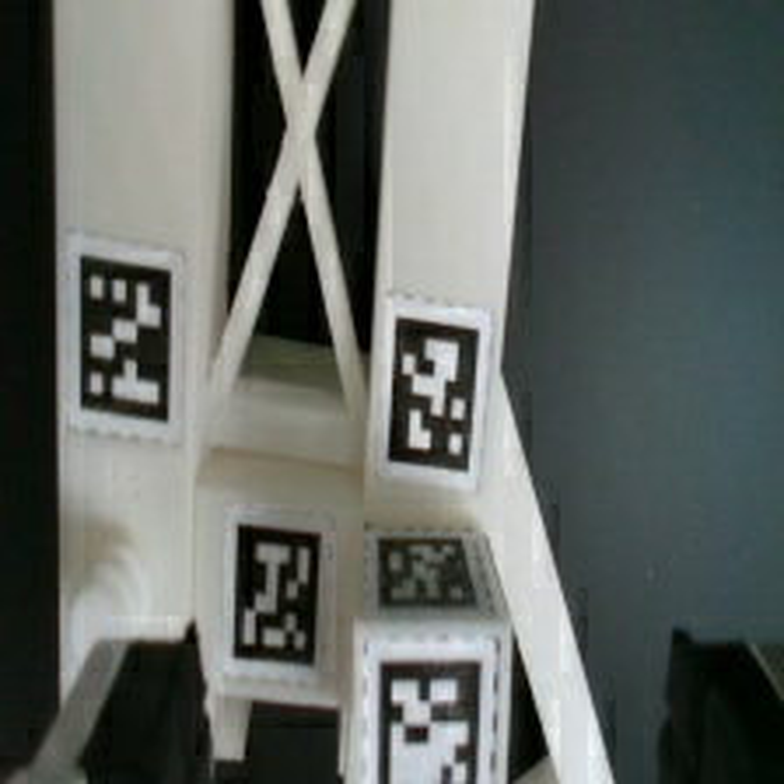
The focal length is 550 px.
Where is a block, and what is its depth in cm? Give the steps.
Position in the image: (435, 635)
Edges: (358, 656), (509, 656)
Span in pixels = 509 − 358 = 151 px
Physical span ≈ 2.9 cm
Distance from the camera = focal length × physical span ÷ span in pixels = 550 × 2.9 ÷ 151 = 10.6 cm
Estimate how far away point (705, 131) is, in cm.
22.6
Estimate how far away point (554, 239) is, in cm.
22.7
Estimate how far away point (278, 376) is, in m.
0.140
